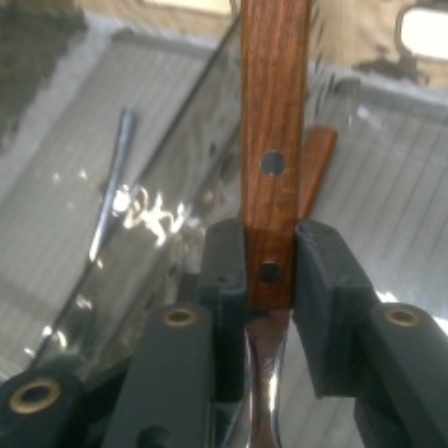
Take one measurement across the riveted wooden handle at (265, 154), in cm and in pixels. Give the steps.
Actual size ≈ 1.1 cm
Opposite edges: (243, 154), (299, 154)
Apparent size = 299 - 243 = 56 px
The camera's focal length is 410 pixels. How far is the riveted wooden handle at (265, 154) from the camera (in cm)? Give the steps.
Distance from the camera = focal length * actual size / apparent size = 410 * 1.1 / 56 = 8.1 cm
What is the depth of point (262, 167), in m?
0.082
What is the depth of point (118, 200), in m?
0.262
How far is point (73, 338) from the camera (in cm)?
16.0
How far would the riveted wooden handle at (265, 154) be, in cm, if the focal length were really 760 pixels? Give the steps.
Distance from the camera = focal length * actual size / apparent size = 760 * 1.1 / 56 = 14.9 cm
